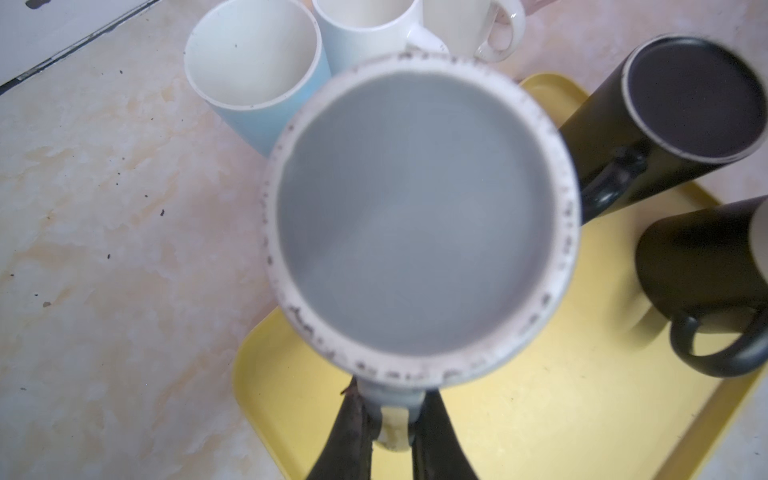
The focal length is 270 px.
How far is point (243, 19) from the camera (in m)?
0.18
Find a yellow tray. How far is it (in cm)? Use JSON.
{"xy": [596, 405], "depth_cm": 19.8}
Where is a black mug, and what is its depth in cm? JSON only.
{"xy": [702, 252], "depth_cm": 18.0}
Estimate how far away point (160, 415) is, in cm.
20.4
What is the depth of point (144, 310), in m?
0.22
